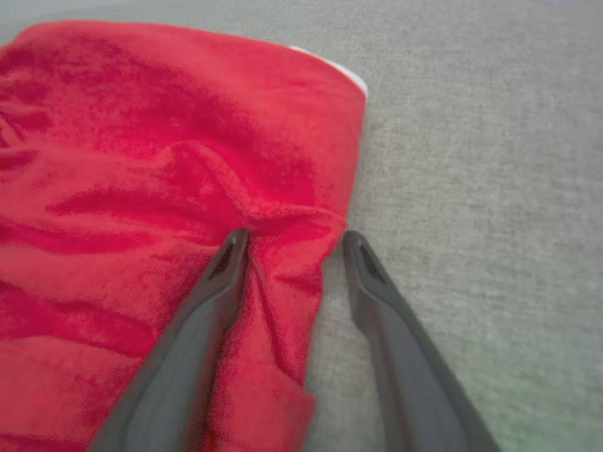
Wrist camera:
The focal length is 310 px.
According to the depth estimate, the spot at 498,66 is 130 mm from the camera.
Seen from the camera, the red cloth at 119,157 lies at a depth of 105 mm.
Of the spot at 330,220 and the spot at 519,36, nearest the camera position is the spot at 330,220.
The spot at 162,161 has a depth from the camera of 100 mm.
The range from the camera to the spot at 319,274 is 85 mm.
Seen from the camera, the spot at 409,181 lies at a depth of 102 mm.
